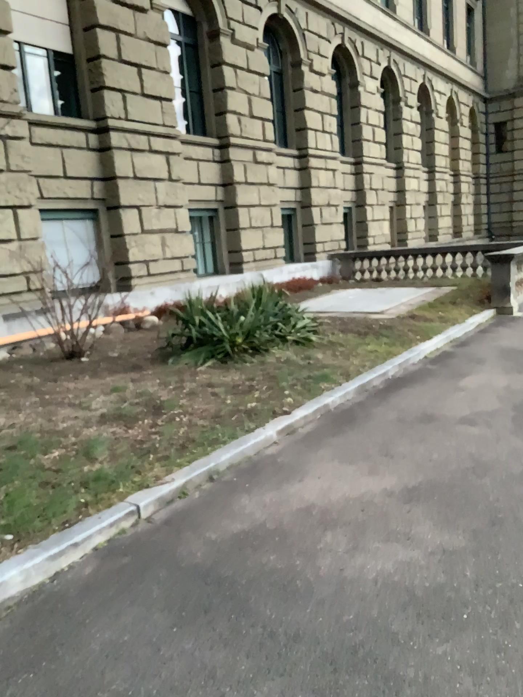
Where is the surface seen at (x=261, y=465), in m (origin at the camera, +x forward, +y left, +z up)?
(4.02, -0.01, -0.86)

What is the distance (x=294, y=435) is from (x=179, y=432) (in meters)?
0.90

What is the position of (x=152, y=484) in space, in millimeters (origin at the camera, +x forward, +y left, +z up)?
(3588, 664, -886)

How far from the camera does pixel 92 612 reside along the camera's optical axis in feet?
8.29

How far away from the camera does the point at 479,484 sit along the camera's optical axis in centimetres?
351

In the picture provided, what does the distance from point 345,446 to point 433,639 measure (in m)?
2.09

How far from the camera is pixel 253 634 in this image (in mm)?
2326

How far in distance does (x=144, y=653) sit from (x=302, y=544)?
39.1 inches

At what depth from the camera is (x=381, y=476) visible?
373 cm

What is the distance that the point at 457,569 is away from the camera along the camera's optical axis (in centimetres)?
269

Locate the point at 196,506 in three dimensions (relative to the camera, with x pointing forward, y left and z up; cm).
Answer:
(344, 38, -98)

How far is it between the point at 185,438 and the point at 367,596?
6.92 feet

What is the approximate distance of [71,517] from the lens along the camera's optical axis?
3.21 m

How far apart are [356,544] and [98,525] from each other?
138cm

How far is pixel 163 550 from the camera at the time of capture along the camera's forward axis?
9.82 feet

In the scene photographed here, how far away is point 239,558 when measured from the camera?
2.88 m

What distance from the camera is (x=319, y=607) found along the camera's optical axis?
97.4 inches
